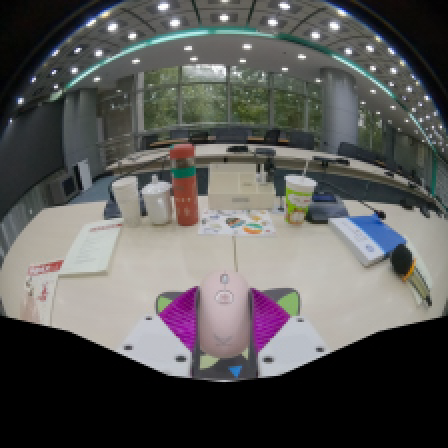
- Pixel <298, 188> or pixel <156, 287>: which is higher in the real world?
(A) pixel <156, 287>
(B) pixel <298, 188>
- (B)
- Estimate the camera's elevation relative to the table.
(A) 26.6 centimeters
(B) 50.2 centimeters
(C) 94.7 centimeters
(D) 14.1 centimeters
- (A)
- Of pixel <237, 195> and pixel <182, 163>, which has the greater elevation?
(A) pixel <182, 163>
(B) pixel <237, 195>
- (A)
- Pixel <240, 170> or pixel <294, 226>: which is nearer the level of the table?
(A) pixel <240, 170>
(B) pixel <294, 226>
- (B)
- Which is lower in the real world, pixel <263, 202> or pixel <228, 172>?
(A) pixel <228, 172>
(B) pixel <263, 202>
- (B)
